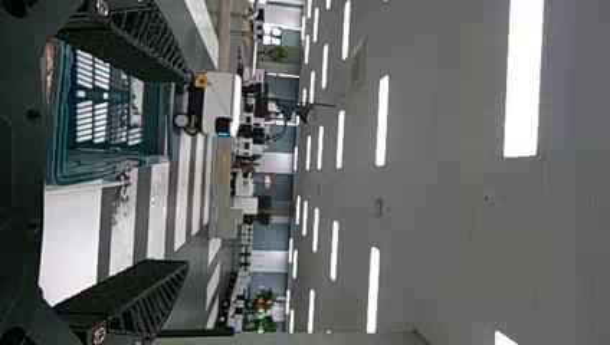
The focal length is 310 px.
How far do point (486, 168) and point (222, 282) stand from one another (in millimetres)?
8656

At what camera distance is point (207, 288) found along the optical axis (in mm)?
6593

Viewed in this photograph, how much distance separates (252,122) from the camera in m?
9.31

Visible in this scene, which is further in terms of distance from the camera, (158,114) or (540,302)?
(540,302)

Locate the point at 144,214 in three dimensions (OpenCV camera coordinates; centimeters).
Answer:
(-146.6, 40.1, 283.7)

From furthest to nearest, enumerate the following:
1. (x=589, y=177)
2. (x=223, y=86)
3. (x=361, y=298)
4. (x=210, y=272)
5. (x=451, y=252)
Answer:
(x=210, y=272)
(x=361, y=298)
(x=223, y=86)
(x=451, y=252)
(x=589, y=177)

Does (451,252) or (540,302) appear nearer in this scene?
(540,302)

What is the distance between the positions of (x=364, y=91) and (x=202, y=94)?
9.386ft

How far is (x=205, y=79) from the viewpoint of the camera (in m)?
3.57

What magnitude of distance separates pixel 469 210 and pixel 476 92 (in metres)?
0.94

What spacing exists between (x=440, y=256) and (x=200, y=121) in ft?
9.63

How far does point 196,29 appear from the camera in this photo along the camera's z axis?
14.304ft

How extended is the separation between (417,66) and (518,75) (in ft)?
5.14

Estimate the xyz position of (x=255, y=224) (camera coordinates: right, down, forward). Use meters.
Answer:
(-2.160, 2.347, 13.573)

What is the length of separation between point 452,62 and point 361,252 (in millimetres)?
3175

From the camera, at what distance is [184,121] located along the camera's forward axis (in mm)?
3557

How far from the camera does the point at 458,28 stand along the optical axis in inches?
109.59

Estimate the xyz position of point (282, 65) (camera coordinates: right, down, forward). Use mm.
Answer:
(-957, -4521, 13307)

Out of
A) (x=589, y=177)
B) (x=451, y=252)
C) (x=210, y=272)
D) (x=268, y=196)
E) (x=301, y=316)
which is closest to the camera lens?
(x=589, y=177)

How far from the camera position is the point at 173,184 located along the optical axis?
12.123ft

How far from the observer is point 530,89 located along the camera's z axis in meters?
1.94

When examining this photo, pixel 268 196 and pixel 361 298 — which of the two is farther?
pixel 268 196

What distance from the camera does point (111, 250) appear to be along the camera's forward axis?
2237 mm
